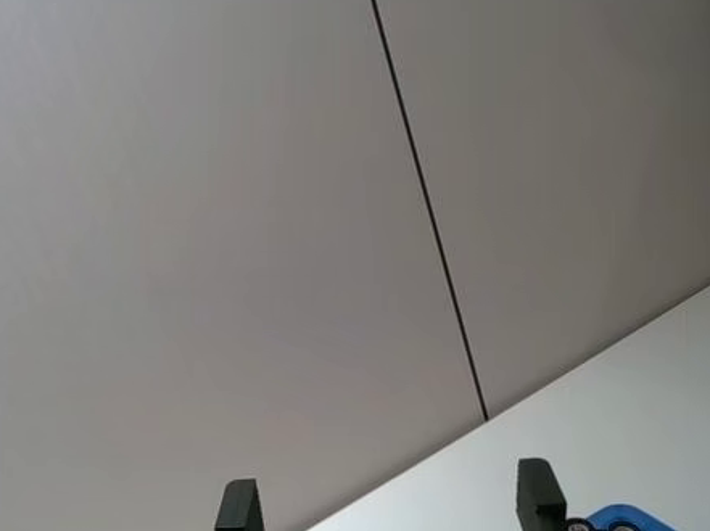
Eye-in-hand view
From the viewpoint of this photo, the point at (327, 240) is 512 mm away.
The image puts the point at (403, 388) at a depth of 562 mm.
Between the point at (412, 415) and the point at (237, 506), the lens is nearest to the point at (237, 506).
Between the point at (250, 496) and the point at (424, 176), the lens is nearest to the point at (250, 496).
